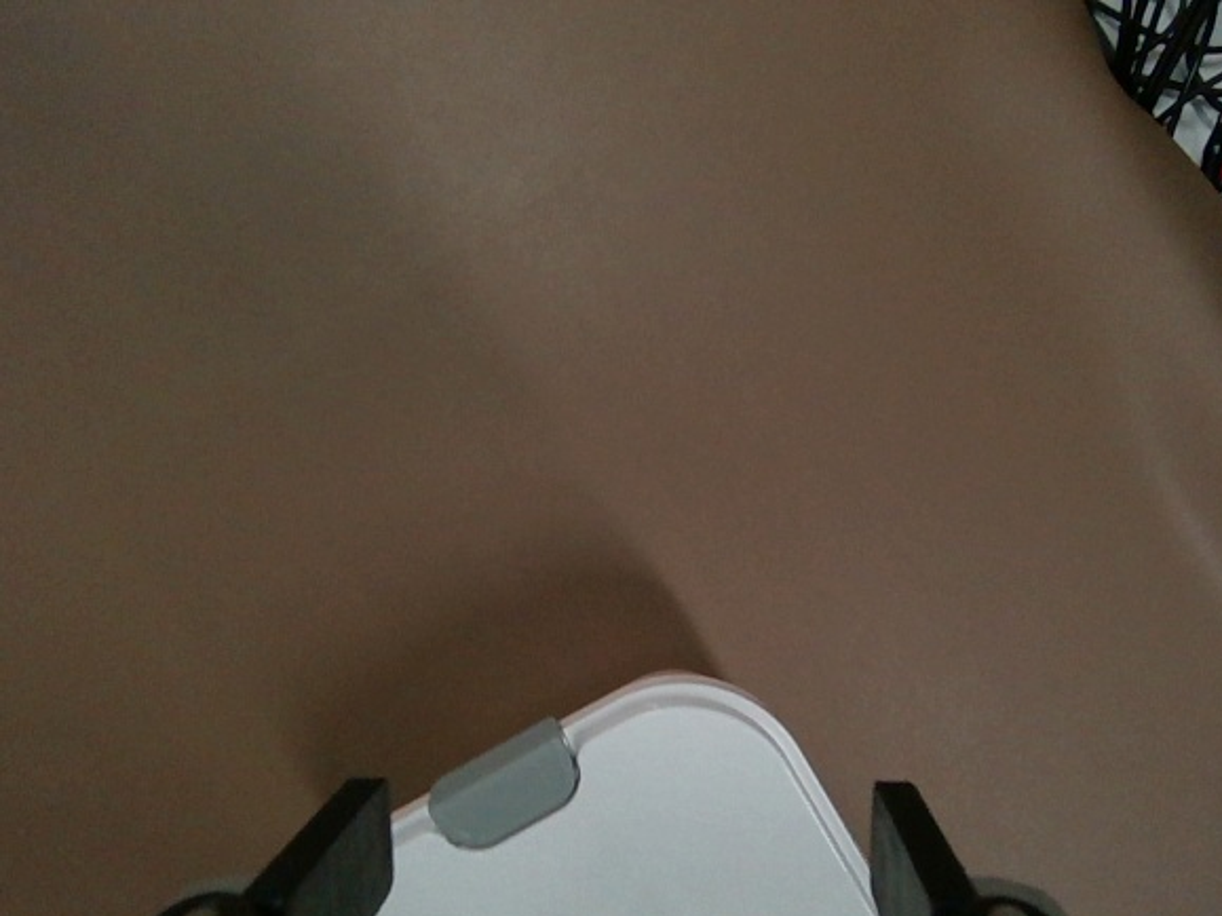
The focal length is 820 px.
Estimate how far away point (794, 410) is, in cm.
49.9
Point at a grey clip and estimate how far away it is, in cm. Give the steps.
Pixel: (522, 779)
Endpoints: (439, 827), (572, 753)
Size in the image = sqrt((572 - 439)^2 + (827 - 753)^2) = 152 px
True size: about 6.5 cm
Distance = focal length * true size / size in the image = 820 * 6.5 / 152 = 35.1 cm
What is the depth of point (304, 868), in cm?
11.8
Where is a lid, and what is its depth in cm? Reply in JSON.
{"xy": [655, 855], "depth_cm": 35.4}
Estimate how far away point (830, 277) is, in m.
0.497
